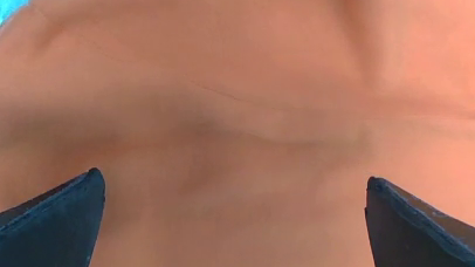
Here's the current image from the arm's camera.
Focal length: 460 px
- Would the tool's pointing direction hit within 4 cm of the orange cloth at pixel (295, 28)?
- Yes.
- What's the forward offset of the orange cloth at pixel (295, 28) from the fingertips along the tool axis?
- About 2.7 in.
